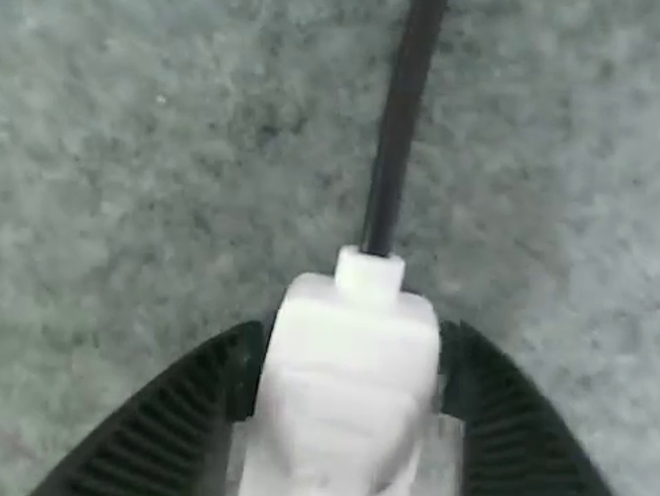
The white connector at pixel (344, 420) or the grey tabletop at pixel (39, 125), farther from camera?
[a] the grey tabletop [b] the white connector
-> [a]
Between the surface at (197, 250) and the surface at (393, 364), which is further from where the shot was taken?
[a] the surface at (197, 250) [b] the surface at (393, 364)
-> [a]
What's the distance to the surface at (355, 281) from the camera position?
[a] 11.8 centimetres [b] 5.9 centimetres
-> [a]
Which has the larger distance to the camera, the surface at (73, 288) or the surface at (177, 430)?
[a] the surface at (73, 288) [b] the surface at (177, 430)
-> [a]
What's the z-distance of the surface at (394, 142) from the camera?
[a] 8.6 centimetres [b] 12.5 centimetres
-> [b]
